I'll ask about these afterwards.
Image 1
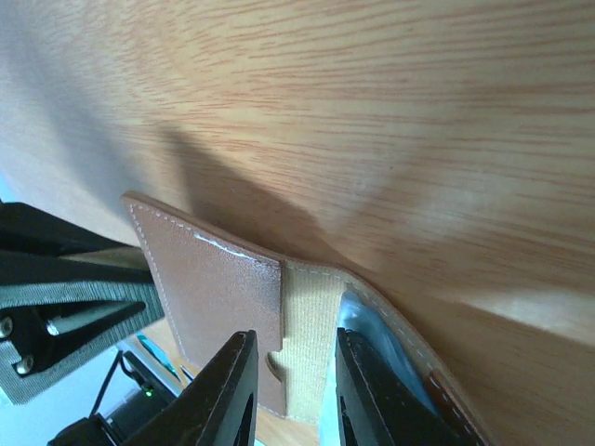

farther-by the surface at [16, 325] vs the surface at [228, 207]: 2.4cm
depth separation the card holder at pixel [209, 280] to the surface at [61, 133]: 7.5cm
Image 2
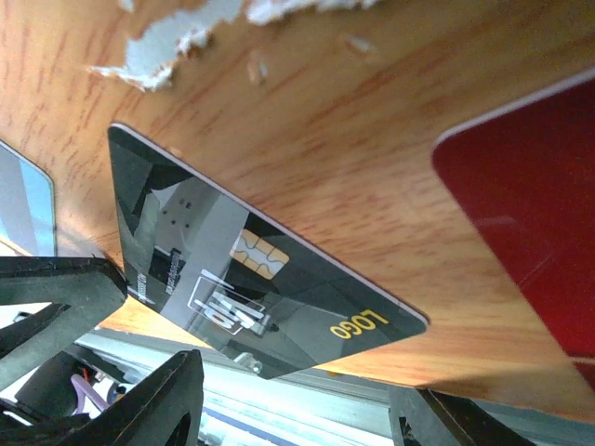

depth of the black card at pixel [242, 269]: 6.3cm
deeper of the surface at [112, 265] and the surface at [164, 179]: the surface at [112, 265]
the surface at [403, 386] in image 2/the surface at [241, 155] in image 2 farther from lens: the surface at [403, 386] in image 2
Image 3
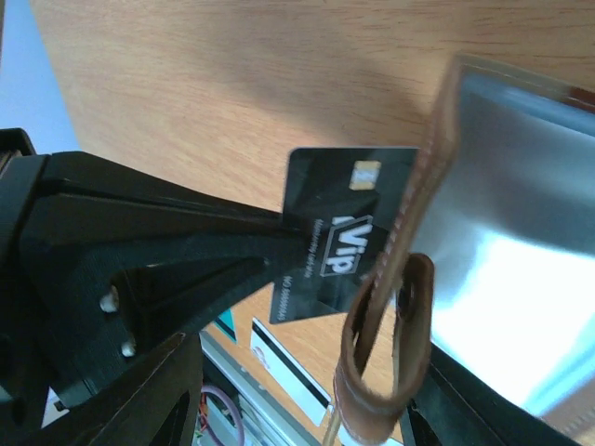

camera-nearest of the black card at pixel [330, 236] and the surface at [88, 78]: the black card at pixel [330, 236]
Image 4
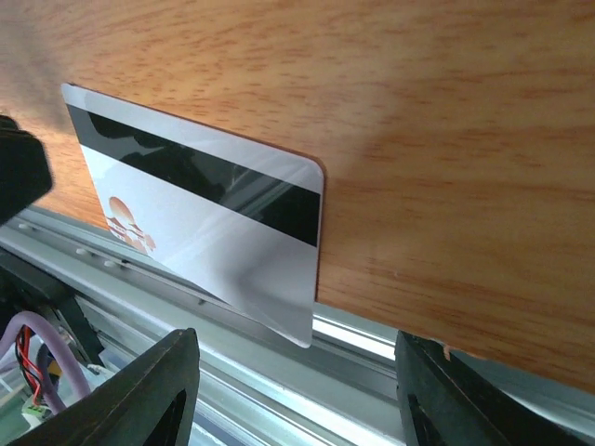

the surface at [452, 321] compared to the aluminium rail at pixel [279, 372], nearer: the surface at [452, 321]
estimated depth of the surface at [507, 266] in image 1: 6.1cm
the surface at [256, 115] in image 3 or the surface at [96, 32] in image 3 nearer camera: the surface at [256, 115] in image 3
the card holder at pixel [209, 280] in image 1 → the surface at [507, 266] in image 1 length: 8.5cm
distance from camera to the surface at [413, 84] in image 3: 12.2cm
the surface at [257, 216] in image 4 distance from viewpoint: 8.2cm
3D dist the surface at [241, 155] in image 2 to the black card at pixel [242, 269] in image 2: 2.7cm
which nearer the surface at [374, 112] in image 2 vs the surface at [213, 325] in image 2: the surface at [374, 112] in image 2
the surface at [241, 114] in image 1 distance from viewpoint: 8.6cm
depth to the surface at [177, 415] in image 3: 8.3cm
